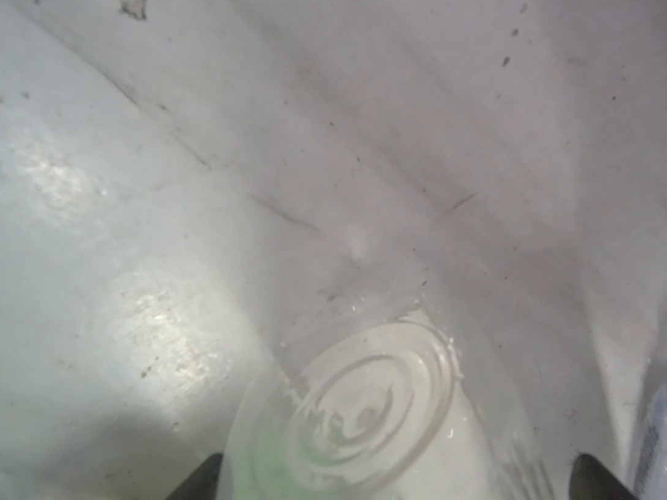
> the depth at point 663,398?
11.3cm
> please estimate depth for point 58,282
11.0cm
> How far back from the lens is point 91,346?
11.6cm
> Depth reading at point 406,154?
10.1cm
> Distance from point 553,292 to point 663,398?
4.8cm
